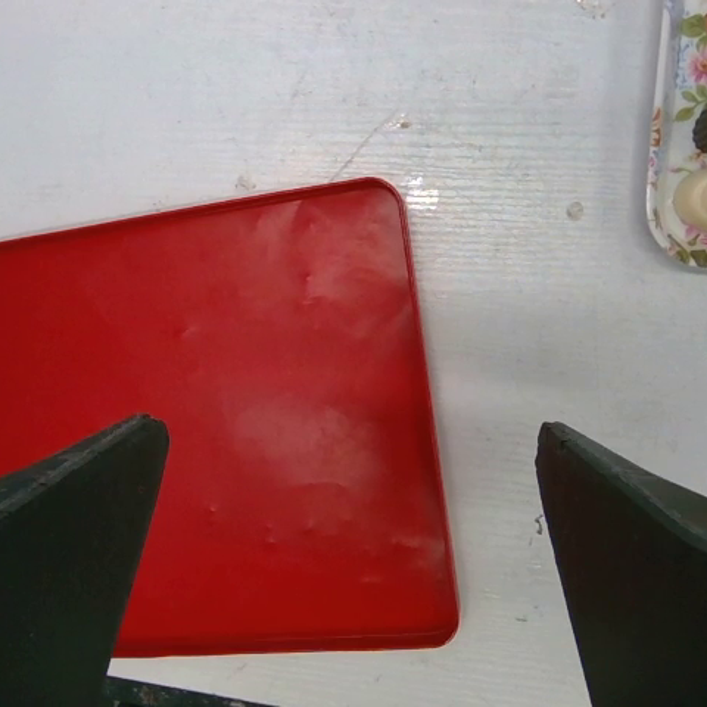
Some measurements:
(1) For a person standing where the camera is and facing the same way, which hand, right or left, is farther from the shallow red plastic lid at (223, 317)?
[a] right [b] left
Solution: [a]
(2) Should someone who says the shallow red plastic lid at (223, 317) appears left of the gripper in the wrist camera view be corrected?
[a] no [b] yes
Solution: [a]
